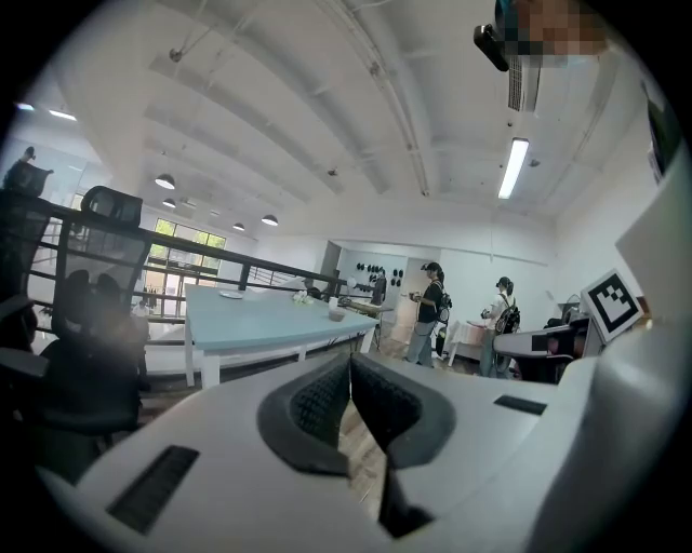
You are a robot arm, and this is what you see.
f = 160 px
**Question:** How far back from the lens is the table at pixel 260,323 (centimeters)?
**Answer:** approx. 61.5 centimeters

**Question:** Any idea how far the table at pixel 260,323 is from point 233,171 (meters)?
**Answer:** approx. 5.388 meters

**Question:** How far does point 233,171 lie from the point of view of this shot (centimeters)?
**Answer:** approx. 372.0 centimeters

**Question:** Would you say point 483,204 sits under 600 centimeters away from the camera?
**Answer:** yes

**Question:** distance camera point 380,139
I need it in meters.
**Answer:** approx. 2.506 meters

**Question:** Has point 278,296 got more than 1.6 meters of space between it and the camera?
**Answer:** no

